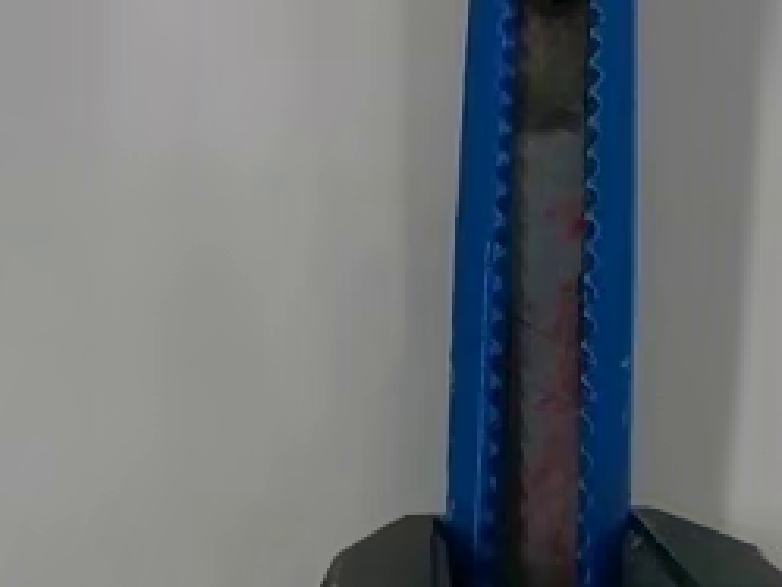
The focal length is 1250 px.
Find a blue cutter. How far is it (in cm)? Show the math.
Location: (551, 284)
Edges: (455, 307), (634, 314)
Apparent size = √((634 - 455)² + (314 - 307)²) = 179 px
Physical size ≈ 1.4 cm
Depth = focal length · physical size / apparent size = 1250 · 1.4 / 179 = 9.8 cm
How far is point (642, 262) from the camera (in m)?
0.10
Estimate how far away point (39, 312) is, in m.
0.11
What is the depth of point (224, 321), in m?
0.11
